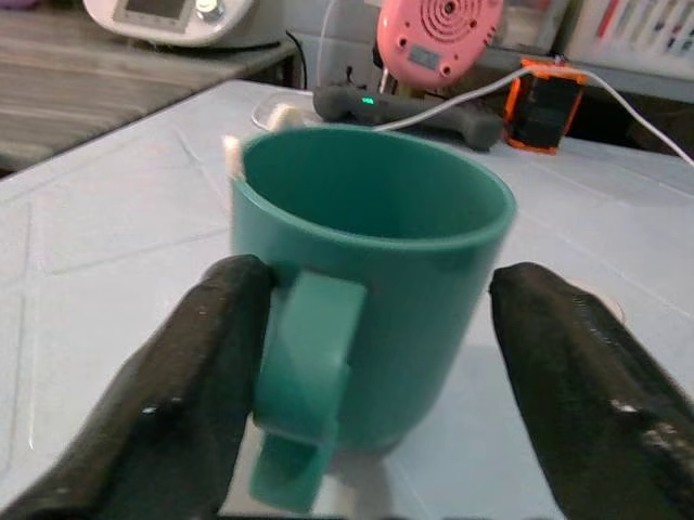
[INFO] pixel (558, 390) distance from viewpoint: 7 cm.
[INFO] depth to the handle near (309, 369): 8 cm.
[INFO] pixel (85, 365) z distance from camera: 17 cm.
[INFO] camera distance difference pixel (388, 61) vs pixel (341, 354): 42 cm.
[INFO] pixel (581, 386) z distance from camera: 6 cm.
